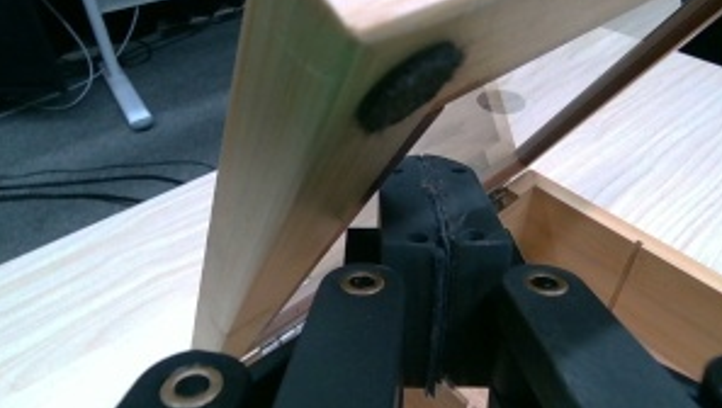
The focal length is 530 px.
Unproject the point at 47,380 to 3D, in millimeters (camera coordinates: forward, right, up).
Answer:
(322, -185, -104)

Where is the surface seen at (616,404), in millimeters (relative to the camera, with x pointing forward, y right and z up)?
(53, 26, -20)

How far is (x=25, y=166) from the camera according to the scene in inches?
60.01

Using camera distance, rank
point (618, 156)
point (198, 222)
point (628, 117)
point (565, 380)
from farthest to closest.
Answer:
point (628, 117), point (618, 156), point (198, 222), point (565, 380)

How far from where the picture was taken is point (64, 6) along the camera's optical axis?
1802 mm

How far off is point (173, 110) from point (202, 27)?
67.0cm

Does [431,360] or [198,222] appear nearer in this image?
[431,360]

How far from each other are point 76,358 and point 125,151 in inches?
53.38

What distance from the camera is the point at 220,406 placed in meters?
0.057

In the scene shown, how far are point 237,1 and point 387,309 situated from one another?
2.500 m

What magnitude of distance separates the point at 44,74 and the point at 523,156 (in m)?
1.830

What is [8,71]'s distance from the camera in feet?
5.604

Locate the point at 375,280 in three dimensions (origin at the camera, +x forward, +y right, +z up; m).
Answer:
(0.074, 0.002, -0.011)

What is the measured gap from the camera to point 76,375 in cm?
32.3

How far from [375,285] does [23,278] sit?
1.289 ft

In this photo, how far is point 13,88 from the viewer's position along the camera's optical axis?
1.747m

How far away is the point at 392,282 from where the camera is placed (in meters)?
0.073

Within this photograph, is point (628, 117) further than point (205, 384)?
Yes

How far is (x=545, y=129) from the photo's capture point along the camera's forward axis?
0.360m

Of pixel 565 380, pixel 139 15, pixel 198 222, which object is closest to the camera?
pixel 565 380

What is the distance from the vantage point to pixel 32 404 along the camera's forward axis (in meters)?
0.310

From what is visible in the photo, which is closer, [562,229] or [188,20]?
[562,229]

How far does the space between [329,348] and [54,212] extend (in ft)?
5.008
